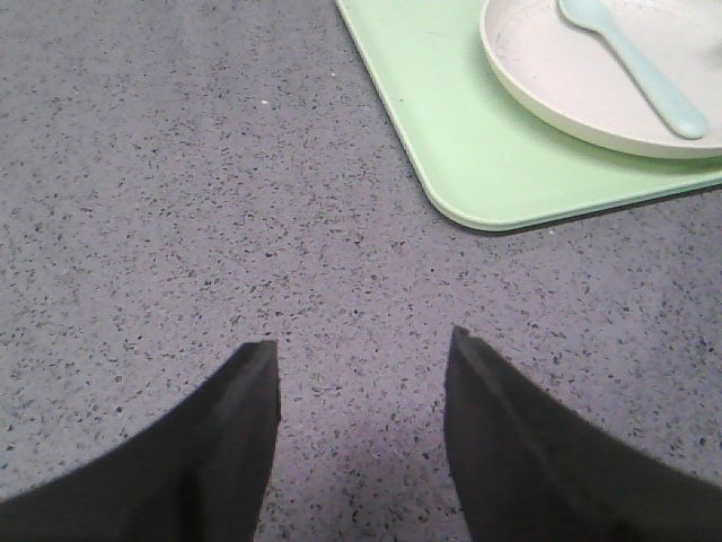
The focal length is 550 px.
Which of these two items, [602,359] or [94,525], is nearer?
[94,525]

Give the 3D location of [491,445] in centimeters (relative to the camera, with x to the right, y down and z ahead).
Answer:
(2.1, 3.3, 9.1)

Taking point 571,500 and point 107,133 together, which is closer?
point 571,500

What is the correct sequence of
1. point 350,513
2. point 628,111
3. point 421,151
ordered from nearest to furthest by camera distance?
point 350,513, point 421,151, point 628,111

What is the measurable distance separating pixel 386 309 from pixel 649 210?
0.157 meters

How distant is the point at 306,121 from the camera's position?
0.335 metres

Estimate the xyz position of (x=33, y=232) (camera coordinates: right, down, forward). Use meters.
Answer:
(-0.163, -0.007, 0.277)

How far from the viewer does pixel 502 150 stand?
32.1 centimetres

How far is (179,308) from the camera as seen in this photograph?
253 mm

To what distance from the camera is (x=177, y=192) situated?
29.6 centimetres

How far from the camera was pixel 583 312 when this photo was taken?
0.850ft

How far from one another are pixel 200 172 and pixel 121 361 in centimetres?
11.4

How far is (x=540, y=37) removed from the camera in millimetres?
385

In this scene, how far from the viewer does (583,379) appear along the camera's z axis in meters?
0.239

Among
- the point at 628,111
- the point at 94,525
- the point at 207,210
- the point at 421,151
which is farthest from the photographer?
the point at 628,111

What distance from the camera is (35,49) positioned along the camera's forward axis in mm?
371

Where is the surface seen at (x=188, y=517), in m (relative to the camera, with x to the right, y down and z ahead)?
(-0.022, 0.034, 0.071)

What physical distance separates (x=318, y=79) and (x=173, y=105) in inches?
3.63

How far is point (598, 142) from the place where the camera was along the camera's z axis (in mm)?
307

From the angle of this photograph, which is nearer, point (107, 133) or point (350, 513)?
point (350, 513)

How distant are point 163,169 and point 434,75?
18.1 centimetres

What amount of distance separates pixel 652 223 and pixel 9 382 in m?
0.312
